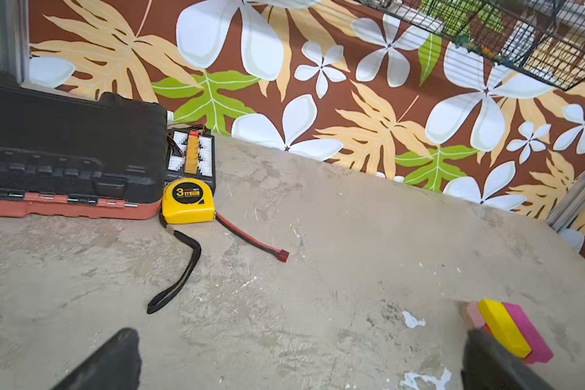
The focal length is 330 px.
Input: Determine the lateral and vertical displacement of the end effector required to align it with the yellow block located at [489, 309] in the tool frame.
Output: Aligning the claw with the yellow block located at [489, 309] in the tool frame takes 8.8 inches right and 9.0 inches down.
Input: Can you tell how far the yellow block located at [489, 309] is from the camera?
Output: I'd estimate 15.1 inches.
